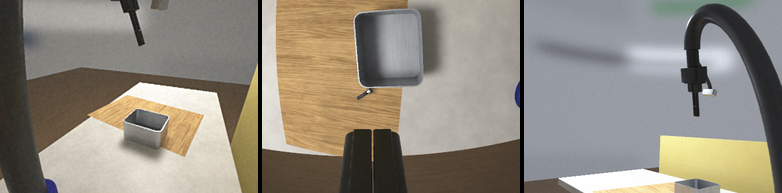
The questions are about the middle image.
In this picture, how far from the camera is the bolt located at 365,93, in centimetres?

Estimated at 39.0 cm.

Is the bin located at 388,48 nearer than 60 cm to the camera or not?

Yes

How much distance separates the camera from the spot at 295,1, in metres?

The camera is 0.344 m from the spot at 295,1.

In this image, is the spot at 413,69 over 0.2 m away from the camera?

Yes

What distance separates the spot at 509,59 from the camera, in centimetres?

Roughly 35.4 cm from the viewpoint.

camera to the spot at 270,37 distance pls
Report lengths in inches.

It's roughly 14.7 in from the lens.

